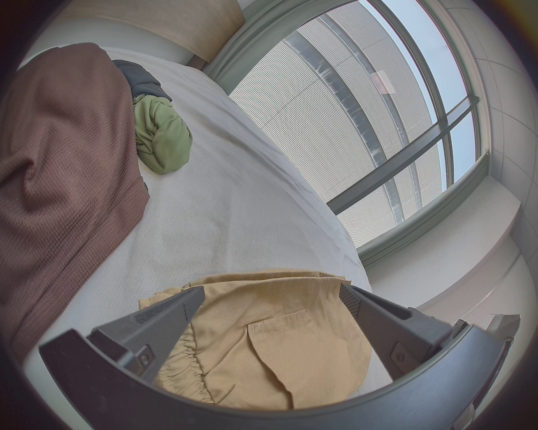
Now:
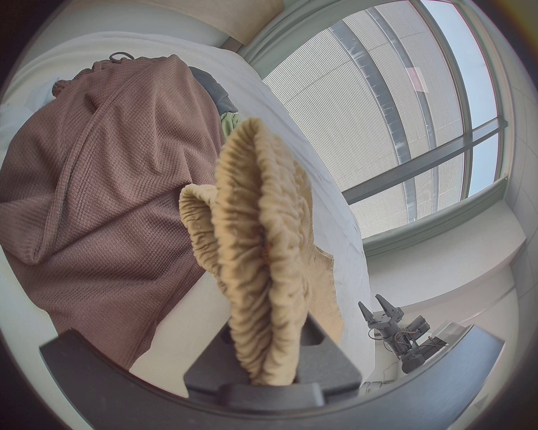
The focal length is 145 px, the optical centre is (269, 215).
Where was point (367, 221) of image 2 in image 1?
[357, 230]
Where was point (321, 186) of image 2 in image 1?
[300, 195]
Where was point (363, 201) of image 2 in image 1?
[348, 210]
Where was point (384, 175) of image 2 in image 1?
[366, 179]
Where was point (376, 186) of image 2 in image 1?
[360, 191]
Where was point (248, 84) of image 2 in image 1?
[206, 94]
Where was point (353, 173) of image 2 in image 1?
[334, 182]
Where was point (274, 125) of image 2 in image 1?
[233, 129]
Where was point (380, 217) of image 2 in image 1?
[370, 223]
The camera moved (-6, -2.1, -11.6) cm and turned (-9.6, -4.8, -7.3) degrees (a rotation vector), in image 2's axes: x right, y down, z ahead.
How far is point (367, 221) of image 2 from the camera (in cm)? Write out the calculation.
In image 1: (357, 230)
Lens distortion: too large to triangulate
Estimated depth ≈ 154.7 cm
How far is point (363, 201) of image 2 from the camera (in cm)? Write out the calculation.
In image 1: (348, 210)
Lens distortion: too large to triangulate
Estimated depth ≈ 138.2 cm
